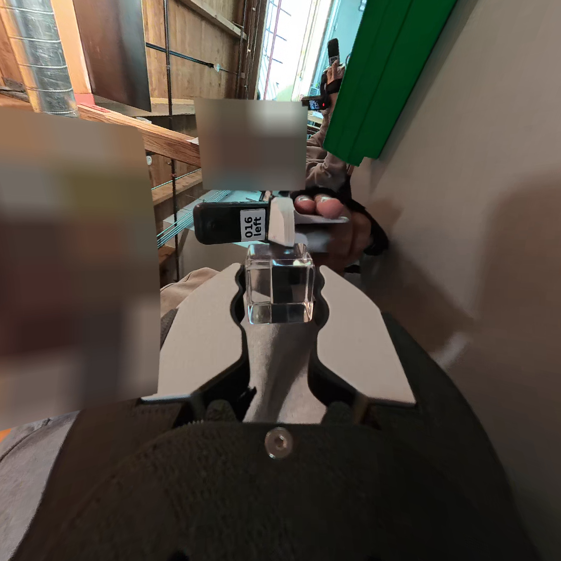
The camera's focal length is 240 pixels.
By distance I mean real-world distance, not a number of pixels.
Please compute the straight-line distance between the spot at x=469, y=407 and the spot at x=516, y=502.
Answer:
~0.045 m
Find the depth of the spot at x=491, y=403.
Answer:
~0.091 m
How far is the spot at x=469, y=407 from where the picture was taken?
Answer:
~0.062 m
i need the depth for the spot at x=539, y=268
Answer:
~0.090 m
